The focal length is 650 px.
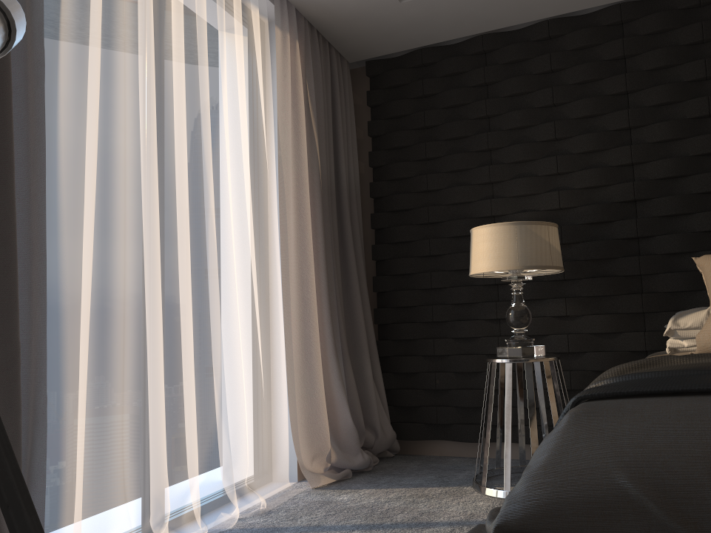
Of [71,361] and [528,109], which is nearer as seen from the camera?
[71,361]

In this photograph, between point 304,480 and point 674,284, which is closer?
point 674,284

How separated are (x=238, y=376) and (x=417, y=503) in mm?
953

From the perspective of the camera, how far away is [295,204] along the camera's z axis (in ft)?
11.2

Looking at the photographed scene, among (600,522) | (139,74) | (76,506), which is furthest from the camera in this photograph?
(139,74)

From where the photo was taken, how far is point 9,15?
3.74 feet

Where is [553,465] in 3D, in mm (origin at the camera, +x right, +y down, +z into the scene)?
(429, 433, 1378)

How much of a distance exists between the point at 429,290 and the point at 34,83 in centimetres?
250

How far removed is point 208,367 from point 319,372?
83 centimetres

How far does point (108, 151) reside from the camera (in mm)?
2223

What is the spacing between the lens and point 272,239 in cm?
320

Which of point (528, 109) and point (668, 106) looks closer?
point (668, 106)

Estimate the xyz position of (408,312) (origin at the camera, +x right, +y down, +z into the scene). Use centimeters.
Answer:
(32, 28, 397)

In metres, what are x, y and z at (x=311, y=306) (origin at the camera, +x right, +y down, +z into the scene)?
(-0.22, 0.20, 3.37)

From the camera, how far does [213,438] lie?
263 cm

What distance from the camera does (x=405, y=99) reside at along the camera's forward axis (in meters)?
4.05

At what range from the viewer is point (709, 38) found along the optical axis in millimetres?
3168

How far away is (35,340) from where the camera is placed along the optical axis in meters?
1.79

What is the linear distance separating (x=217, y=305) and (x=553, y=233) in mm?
1547

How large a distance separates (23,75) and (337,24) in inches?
87.9

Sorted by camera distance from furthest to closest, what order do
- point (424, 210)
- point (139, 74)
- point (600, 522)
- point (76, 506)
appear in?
point (424, 210) → point (139, 74) → point (76, 506) → point (600, 522)

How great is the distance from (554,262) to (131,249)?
5.91 feet

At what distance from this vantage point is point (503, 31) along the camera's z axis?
3835mm
